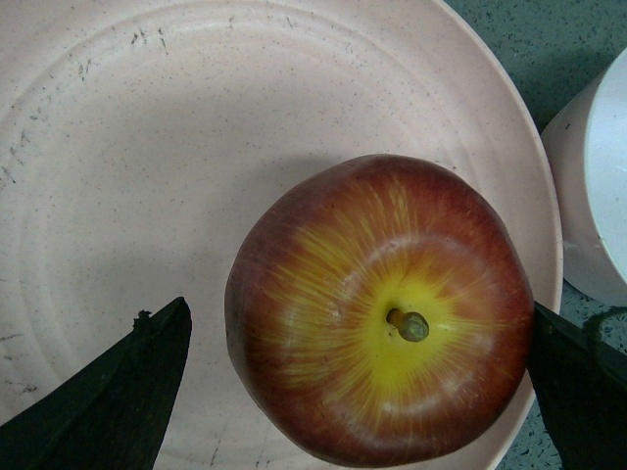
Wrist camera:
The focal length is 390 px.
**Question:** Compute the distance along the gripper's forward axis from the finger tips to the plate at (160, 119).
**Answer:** 7.4 cm.

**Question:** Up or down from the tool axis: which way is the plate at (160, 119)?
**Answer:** Up.

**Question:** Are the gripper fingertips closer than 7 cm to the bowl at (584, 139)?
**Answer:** No.

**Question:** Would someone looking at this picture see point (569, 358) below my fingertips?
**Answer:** Yes.

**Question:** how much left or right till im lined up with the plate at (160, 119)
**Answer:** 6.9 cm left.

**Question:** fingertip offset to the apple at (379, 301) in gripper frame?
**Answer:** 0.4 cm right; 1.5 cm up; 1.5 cm back.

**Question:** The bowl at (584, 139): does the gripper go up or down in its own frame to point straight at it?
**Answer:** Up.

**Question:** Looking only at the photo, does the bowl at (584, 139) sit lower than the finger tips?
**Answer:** No.

